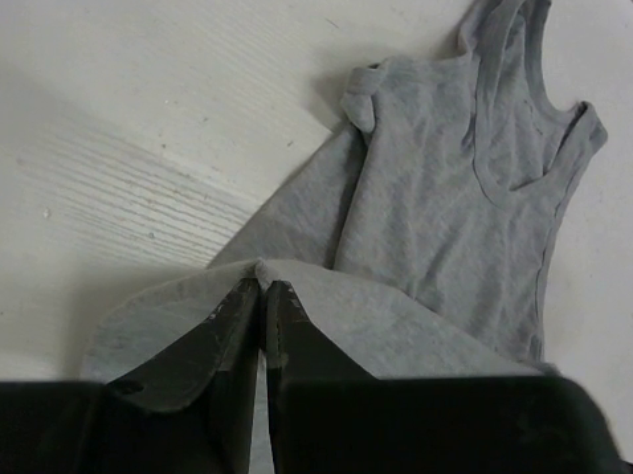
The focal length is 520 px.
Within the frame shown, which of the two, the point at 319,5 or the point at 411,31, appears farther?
the point at 411,31

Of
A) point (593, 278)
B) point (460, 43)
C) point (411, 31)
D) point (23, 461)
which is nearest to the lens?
point (23, 461)

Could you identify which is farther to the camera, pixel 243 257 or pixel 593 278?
pixel 593 278

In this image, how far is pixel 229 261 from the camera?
0.908 feet

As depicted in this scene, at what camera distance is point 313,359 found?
8.7cm

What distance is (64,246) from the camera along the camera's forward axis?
226 millimetres

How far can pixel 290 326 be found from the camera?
104 millimetres

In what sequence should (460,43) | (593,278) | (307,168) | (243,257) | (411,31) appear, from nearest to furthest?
(243,257)
(307,168)
(411,31)
(460,43)
(593,278)

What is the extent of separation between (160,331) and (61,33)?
145mm

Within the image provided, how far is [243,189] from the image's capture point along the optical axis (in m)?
0.284

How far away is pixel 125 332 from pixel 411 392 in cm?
22.7

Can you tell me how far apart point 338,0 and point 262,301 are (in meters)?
0.266

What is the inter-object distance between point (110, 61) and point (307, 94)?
0.390 ft

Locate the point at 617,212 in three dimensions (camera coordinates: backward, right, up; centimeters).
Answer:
(-56.7, 31.8, 2.6)

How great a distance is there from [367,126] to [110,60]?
156 millimetres

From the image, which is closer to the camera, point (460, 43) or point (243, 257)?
point (243, 257)

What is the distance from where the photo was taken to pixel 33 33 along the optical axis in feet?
0.720

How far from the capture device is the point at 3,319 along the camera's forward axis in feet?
0.687

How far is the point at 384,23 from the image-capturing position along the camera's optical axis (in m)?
0.356

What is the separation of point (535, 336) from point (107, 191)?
365mm

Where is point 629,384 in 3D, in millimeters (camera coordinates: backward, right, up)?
(-576, 335, -159)

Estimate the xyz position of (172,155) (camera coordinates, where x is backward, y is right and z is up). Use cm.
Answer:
(-25.9, -7.4, 4.2)

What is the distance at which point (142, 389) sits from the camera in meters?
0.071
